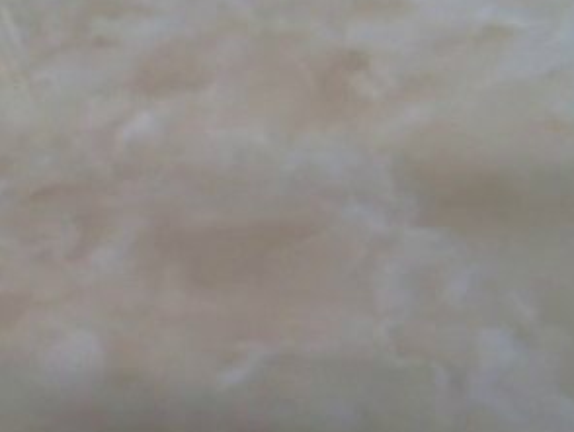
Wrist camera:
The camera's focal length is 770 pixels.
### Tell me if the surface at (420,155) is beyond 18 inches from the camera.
nope

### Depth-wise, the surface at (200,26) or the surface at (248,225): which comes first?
the surface at (248,225)

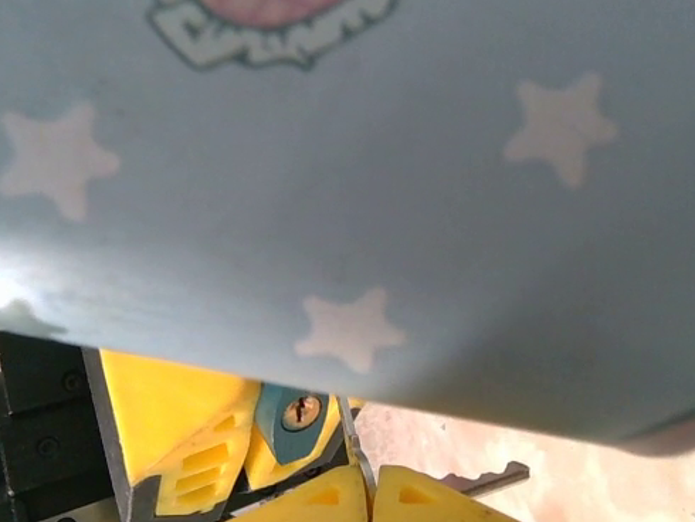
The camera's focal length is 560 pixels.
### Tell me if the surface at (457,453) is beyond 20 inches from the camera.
nope

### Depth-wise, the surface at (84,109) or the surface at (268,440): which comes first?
the surface at (84,109)

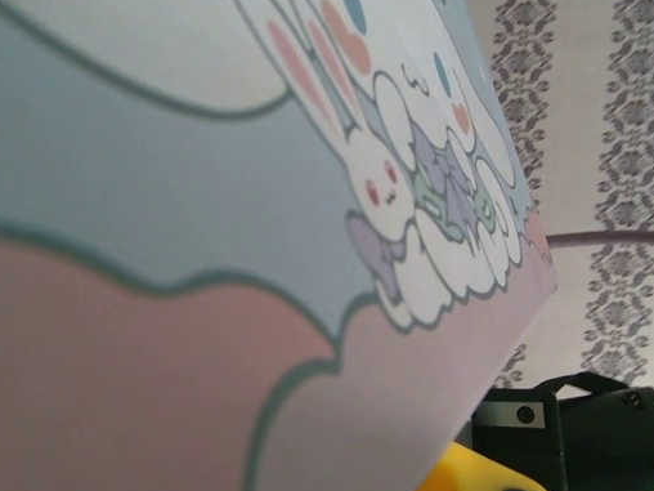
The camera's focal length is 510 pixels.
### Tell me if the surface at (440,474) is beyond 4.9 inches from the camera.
nope

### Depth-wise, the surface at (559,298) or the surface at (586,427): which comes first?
the surface at (586,427)

